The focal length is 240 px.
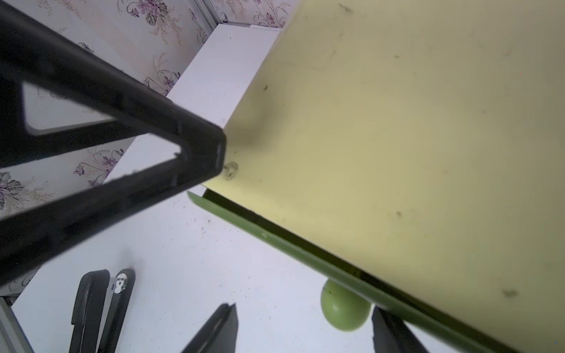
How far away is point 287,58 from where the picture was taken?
13.8 centimetres

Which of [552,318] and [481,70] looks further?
[481,70]

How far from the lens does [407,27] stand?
115 millimetres

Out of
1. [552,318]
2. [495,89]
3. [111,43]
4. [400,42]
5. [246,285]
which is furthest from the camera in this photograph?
[111,43]

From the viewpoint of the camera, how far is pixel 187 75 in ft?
1.875

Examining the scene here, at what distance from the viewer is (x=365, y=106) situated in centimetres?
10.7

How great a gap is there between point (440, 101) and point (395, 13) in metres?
0.056

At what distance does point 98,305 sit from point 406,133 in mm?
439

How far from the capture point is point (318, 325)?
27.6 cm

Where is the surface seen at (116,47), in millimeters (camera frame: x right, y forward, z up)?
(-341, 524, 248)

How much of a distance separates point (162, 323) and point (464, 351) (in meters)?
0.385

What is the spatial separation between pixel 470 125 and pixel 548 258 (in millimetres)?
47

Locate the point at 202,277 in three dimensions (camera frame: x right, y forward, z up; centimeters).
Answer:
(-11.4, 35.3, -13.8)

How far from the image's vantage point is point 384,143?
0.098m

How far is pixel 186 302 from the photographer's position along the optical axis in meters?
0.346

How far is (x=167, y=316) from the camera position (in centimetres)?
34.8

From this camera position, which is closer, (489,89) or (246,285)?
(489,89)

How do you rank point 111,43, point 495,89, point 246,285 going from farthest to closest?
1. point 111,43
2. point 246,285
3. point 495,89

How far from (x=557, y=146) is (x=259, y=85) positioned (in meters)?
0.130

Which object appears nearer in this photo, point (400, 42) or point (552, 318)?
point (552, 318)

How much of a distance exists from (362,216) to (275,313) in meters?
0.257

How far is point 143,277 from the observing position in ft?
1.278

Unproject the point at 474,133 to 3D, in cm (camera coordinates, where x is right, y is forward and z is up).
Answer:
(7.4, 8.6, 1.5)
